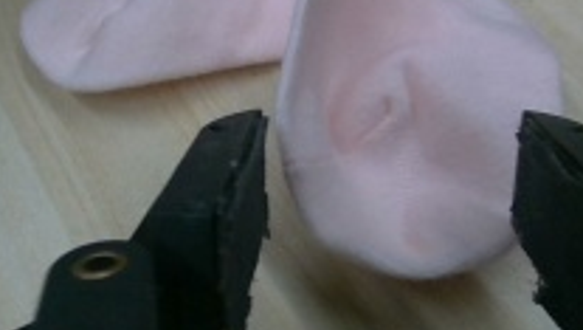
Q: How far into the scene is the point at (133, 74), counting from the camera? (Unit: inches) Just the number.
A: 5.7
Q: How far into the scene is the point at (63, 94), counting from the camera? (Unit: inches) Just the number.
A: 5.9
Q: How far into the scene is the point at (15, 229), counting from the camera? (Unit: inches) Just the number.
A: 5.5
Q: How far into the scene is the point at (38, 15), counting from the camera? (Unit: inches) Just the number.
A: 6.1
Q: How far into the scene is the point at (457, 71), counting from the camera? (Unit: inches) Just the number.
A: 4.3
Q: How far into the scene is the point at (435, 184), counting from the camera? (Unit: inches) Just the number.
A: 4.1
